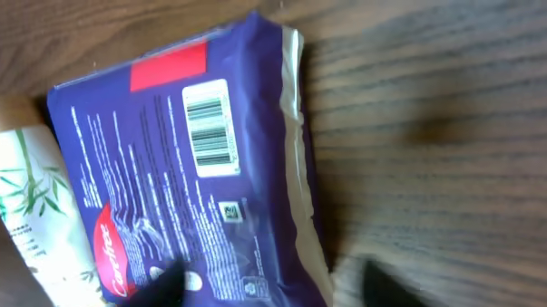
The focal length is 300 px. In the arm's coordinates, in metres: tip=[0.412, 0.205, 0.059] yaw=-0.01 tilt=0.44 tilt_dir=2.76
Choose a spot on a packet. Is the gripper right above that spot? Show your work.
Packet: pixel (182, 136)
Where the gripper would land: (287, 247)
Error right in the image ≈ -0.039 m
Error up in the image ≈ 0.039 m
Image right, in the arm's axes = (cos(yaw), sin(yaw)) = (cos(-0.01), sin(-0.01)) = (1.000, -0.010)
Image up, in the arm's axes = (-sin(yaw), cos(yaw)) = (0.010, 1.000)
Move = error right × image right + error up × image up = -0.039 × (1.000, -0.010) + 0.039 × (0.010, 1.000) = (-0.039, 0.039) m
Target = tip + move = (0.412, 0.205) + (-0.039, 0.039) = (0.373, 0.244) m
Length of the move = √((-0.039)² + 0.039²) = 0.055 m
Lined up (within 0.02 m)? 0.055 ≥ 0.02, so no
